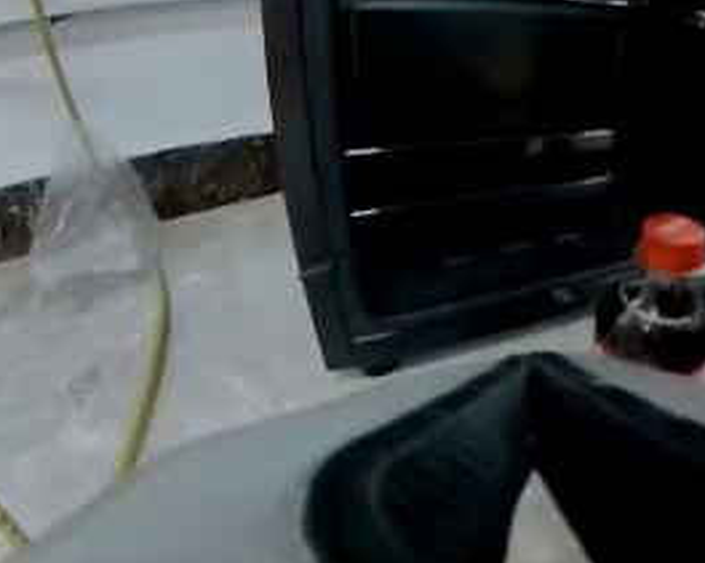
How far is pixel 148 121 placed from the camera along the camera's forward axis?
0.566 m

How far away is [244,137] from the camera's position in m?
0.613

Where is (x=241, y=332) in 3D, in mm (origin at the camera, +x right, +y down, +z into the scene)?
(-100, 47, 399)

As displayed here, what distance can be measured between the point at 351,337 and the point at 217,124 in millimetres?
453

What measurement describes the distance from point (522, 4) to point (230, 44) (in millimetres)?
422

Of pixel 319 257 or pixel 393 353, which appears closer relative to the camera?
pixel 319 257

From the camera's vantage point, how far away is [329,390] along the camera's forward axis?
0.326m

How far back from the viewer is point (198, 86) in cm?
56.1

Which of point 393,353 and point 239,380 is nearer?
point 393,353

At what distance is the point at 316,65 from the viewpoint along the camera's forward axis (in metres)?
0.187

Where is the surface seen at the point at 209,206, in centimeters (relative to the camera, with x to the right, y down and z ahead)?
(-22.1, -10.5, 64.6)

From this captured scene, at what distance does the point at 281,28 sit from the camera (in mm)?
180

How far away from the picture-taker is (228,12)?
510 mm

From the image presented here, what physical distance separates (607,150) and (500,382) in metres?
0.398

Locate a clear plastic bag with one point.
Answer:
(86, 225)

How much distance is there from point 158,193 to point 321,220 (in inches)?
18.42

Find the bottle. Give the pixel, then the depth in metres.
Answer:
(658, 294), 0.138 metres

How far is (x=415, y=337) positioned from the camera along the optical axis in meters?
0.290
